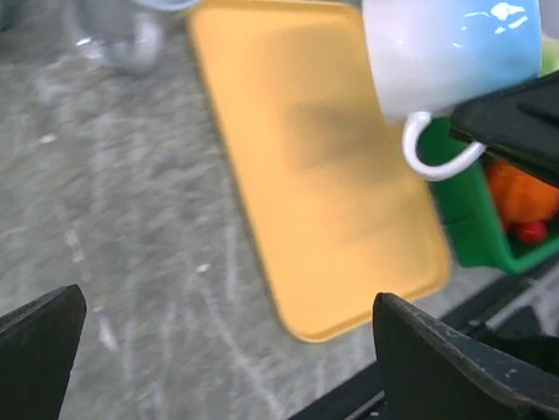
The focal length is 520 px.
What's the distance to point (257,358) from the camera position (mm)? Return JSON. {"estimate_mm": 390}
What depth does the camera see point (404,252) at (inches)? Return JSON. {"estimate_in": 20.3}
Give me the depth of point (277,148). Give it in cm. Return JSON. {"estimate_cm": 45.6}
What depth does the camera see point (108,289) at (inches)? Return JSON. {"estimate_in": 13.4}
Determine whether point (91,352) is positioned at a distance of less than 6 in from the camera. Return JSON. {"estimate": false}
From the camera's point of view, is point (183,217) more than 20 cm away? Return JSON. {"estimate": true}
